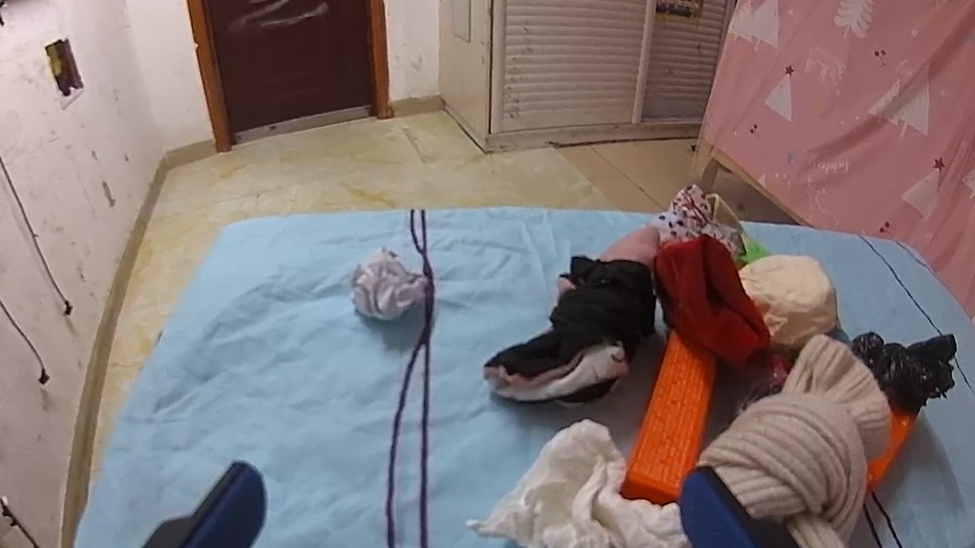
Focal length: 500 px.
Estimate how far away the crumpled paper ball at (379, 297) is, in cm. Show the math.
Real span: about 3.2 cm
Opposite edges: (366, 317), (404, 263)
Span in the image = sqrt((404 - 366)^2 + (317 - 263)^2) = 66 px
Distance from the camera = focal length * real span / span in the image = 500 * 3.2 / 66 = 24.2 cm
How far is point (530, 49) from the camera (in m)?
1.756
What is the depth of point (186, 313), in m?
0.245
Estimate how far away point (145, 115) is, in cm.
177.4
